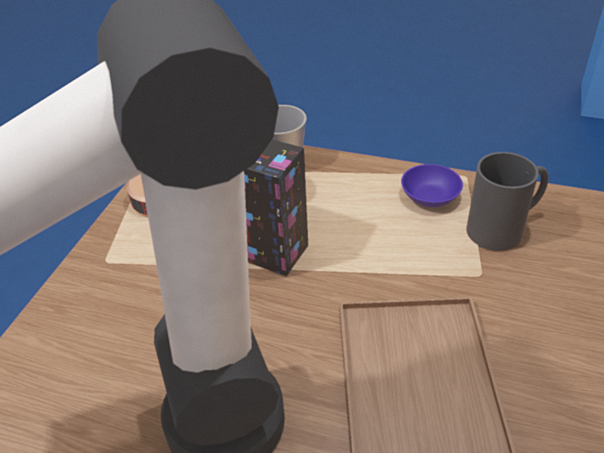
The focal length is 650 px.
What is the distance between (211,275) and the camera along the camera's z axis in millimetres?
493

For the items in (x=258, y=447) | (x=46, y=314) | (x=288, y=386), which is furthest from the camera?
(x=46, y=314)

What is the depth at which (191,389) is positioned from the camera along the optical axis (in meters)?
0.56

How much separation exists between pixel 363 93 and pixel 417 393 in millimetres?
1910

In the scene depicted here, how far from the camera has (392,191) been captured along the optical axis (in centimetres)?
96.0

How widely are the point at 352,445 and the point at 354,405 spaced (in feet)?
0.17

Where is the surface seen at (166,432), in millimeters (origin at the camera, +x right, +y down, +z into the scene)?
(-135, 206, 648)

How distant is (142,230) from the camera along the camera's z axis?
0.92 meters

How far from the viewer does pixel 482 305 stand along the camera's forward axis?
0.80 meters

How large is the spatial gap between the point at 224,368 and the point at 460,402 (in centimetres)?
27.7

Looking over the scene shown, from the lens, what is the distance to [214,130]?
1.291 ft

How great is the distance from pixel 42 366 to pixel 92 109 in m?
0.46

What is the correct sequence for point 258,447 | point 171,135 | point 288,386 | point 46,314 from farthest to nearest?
point 46,314 > point 288,386 > point 258,447 > point 171,135

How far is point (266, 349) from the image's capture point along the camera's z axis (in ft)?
2.49

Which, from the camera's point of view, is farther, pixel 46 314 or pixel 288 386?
pixel 46 314

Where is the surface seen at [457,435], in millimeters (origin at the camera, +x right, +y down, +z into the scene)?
(160, 214, 667)

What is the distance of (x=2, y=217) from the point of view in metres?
0.43

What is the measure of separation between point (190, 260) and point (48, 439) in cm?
34.0

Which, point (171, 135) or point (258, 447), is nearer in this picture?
point (171, 135)

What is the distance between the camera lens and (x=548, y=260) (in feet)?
2.78

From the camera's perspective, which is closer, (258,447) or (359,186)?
(258,447)

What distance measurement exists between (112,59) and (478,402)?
0.52 m

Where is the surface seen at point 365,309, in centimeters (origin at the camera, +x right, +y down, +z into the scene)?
(7.8, 10.1, 79.5)
